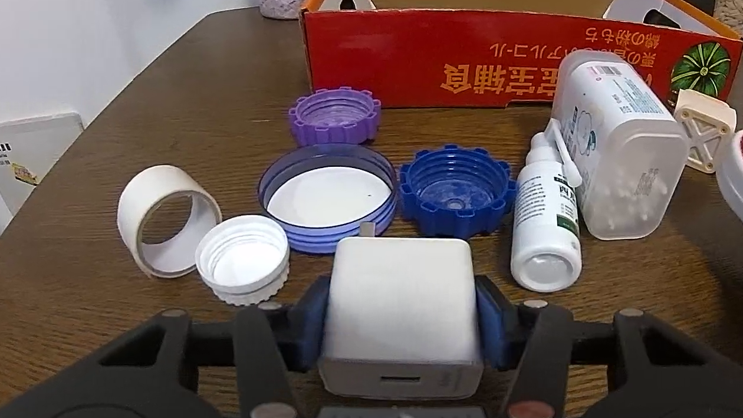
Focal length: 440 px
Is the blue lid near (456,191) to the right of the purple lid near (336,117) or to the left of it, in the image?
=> Right.
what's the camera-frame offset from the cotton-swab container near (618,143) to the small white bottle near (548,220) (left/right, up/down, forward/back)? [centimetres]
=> Left by 3.0cm, down by 3.1cm, forward by 0.3cm.
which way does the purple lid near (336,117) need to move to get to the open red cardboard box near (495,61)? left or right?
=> Right.
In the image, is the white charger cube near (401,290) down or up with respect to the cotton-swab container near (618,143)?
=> Down.
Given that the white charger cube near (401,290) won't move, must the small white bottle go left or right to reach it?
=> Left.
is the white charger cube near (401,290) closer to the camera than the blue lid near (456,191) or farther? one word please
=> Closer.
